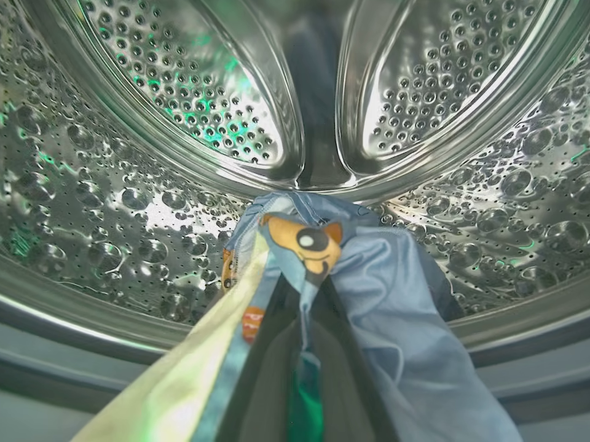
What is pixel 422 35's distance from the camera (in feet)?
0.833

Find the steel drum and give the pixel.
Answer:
(90, 214)

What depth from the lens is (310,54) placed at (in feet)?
0.846

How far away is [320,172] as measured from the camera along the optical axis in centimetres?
33.4

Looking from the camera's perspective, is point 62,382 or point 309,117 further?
point 309,117

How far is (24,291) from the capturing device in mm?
163

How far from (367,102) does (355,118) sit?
0.060 ft

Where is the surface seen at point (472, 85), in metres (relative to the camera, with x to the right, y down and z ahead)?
(0.153, -0.117, 0.257)

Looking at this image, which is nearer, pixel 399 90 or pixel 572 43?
pixel 572 43

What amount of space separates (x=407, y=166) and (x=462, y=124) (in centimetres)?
6.0

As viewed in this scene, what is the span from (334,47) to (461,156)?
0.480 ft

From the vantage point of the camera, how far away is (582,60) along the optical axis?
0.204m

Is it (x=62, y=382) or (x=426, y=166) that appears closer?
(x=62, y=382)

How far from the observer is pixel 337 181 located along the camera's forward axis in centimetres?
33.7

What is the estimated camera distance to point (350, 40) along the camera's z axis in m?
0.252

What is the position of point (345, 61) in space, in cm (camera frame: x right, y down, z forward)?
(4.4, -13.7, 26.3)

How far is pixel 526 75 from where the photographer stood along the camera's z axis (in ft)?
0.757

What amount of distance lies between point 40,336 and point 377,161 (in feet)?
0.984
